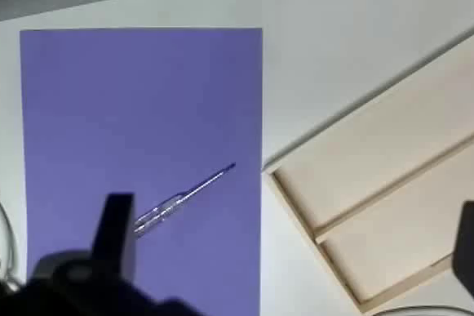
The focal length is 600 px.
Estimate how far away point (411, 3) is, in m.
0.577
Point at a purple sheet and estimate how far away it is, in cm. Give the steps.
Position in the image: (141, 94)
Opposite edges: (26, 182), (259, 182)
Size in pixels = 259 − 26 = 233 px
Actual size ≈ 25.6 cm
Depth = focal length × actual size / size in pixels = 600 × 25.6 / 233 = 65.9 cm
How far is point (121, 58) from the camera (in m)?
0.628
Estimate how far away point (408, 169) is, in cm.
59.5
